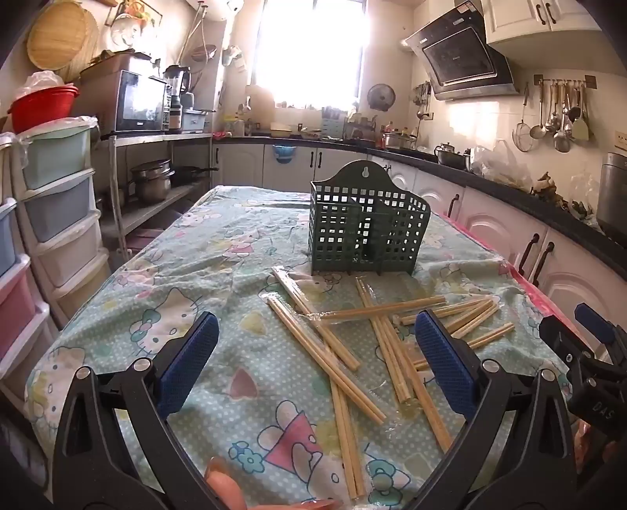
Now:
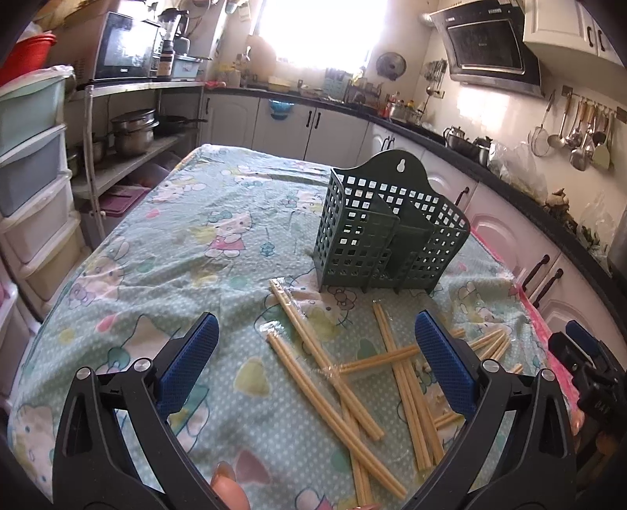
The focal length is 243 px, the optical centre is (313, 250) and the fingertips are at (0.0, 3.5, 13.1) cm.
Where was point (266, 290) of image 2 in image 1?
[268, 273]
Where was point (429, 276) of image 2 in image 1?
[406, 258]
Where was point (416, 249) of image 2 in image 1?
[385, 233]
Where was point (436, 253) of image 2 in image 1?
[406, 235]
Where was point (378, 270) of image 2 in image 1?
[357, 254]
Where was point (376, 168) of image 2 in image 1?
[345, 177]
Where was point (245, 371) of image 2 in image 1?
[248, 318]
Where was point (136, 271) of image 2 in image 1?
[168, 268]
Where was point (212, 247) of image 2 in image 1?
[228, 251]
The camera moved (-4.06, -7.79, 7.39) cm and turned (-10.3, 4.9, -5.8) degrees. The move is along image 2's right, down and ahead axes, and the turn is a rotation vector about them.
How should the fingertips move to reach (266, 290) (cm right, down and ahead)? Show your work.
In image 1: (268, 273)
Lens distortion: small
Corrected for the turn = (268, 273) rotated by (10.3, -4.9, 5.8) degrees = (246, 223)
Disparity in y = 223 - 290 = -67 px
Pixels from centre = 223 - 250 = -27 px
Depth = (focal length × move down - pixels from centre × move ahead) / disparity = (243 × (-7.79) - (-27) × 7.39) / (-67) = (-1892.97 - (-199.53)) / (-67) = -1693.44 / (-67) = 25.3 cm
Right of the camera = (x - centre x) × depth / focal length = (266 - 313) × 25.3 / 243 = -4.9 cm
Down from the camera = (y - centre y) × depth / focal length = (290 - 250) × 25.3 / 243 = 4.2 cm
From the fingertips = (right, down, depth) - fingertips = (-4.9, 4.2, 25.3) - (0.0, 3.5, 13.1) = (-4.9, 0.7, 12.2) cm
Is that point where the fingertips would close? no
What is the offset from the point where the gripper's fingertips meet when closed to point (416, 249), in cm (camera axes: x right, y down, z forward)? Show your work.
In image 1: (385, 233)
Lens distortion: small
Corrected for the turn = (385, 233) rotated by (10.3, -4.9, 5.8) degrees = (368, 195)
Disparity in y = 195 - 249 = -54 px
Pixels from centre = 195 - 250 = -55 px
Depth = (focal length × move down - pixels from centre × move ahead) / disparity = (243 × (-7.79) - (-55) × 7.39) / (-54) = (-1892.97 - (-406.45)) / (-54) = -1486.52 / (-54) = 27.5 cm
Right of the camera ≈ 12.5 cm
Down from the camera ≈ -0.2 cm
From the fingertips = (right, down, depth) - fingertips = (12.5, -0.2, 27.5) - (0.0, 3.5, 13.1) = (12.5, -3.7, 14.4) cm
Is that point where the fingertips would close? no
